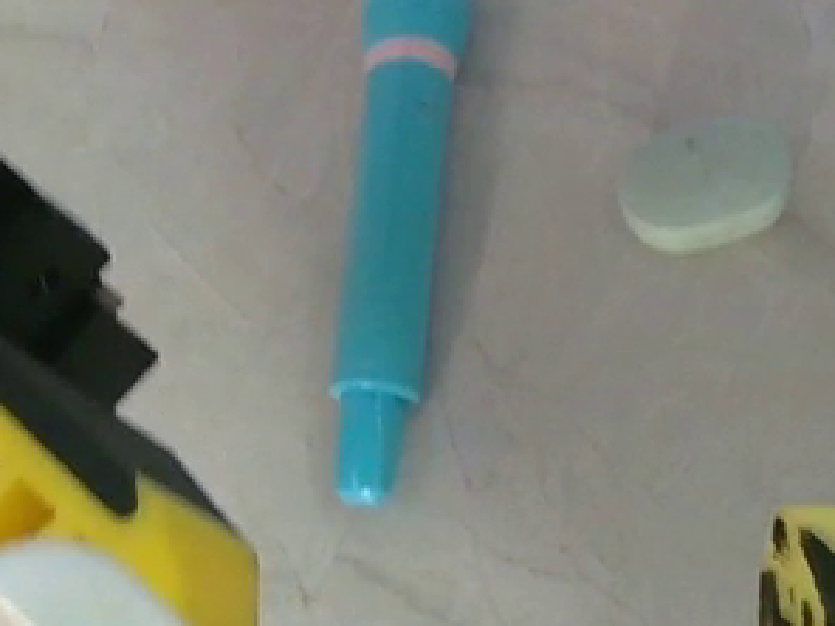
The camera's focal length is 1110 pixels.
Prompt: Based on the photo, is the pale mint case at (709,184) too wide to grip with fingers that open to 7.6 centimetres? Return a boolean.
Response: false

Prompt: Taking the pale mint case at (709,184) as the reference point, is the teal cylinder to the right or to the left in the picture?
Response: left

